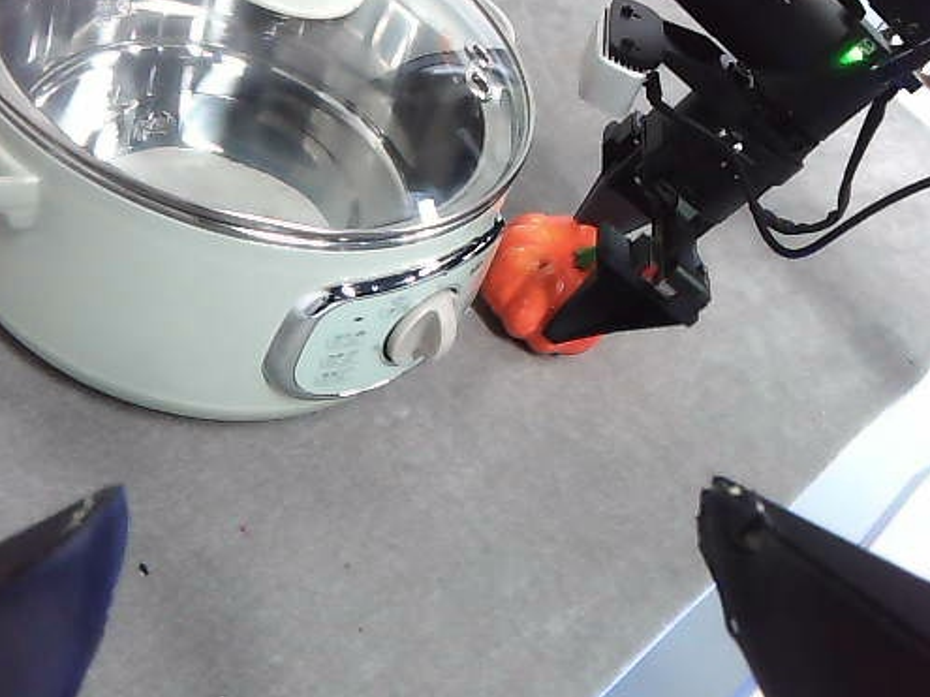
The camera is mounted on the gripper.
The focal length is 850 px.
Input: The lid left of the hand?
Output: yes
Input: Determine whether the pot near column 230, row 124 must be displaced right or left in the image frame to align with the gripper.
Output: right
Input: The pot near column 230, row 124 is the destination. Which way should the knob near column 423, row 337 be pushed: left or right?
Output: left
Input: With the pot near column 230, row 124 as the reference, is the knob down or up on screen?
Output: down
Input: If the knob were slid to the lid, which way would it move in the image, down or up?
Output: up
